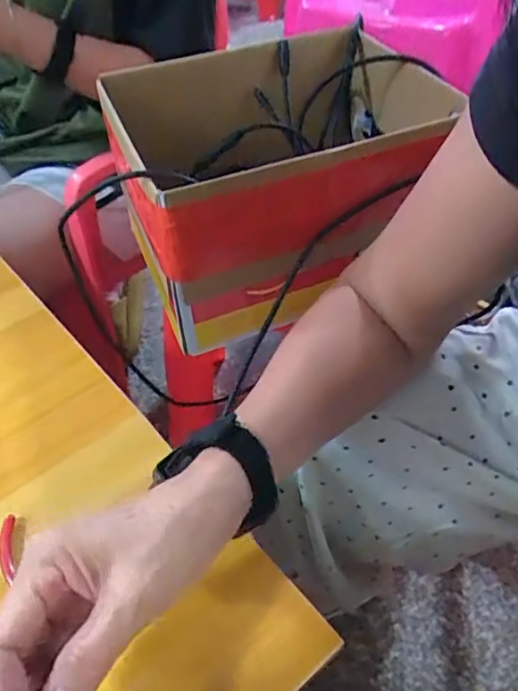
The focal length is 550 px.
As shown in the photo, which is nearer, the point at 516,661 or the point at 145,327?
the point at 516,661

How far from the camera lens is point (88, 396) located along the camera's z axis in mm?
442

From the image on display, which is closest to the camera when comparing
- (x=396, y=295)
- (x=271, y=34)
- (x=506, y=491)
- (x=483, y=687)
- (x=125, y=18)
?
(x=396, y=295)

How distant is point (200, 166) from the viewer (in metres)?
0.556

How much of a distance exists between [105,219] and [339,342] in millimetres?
486

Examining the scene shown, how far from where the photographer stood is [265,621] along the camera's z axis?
0.323 meters

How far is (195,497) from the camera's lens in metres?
0.271

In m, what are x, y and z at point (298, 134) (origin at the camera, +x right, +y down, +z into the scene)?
(0.042, -0.224, 0.583)

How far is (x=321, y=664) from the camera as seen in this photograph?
30.8cm

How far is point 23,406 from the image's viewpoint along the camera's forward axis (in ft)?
1.422

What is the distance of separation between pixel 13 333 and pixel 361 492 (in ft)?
1.117

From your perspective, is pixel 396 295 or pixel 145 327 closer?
pixel 396 295

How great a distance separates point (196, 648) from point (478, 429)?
0.282 meters

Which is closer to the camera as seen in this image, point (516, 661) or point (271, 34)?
point (516, 661)

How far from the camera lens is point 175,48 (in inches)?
30.87

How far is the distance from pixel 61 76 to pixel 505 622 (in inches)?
37.17

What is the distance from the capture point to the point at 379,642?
2.511 feet

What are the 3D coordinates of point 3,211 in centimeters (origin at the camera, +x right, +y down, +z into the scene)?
(-33.8, -17.8, 72.8)

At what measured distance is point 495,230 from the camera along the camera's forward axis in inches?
13.03

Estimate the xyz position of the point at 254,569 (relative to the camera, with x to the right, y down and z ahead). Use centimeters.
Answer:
(-0.3, 13.9, 34.2)

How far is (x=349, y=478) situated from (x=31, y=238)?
0.545 meters

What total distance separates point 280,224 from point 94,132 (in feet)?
1.452

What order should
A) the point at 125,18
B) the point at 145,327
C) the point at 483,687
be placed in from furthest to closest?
the point at 145,327 → the point at 483,687 → the point at 125,18
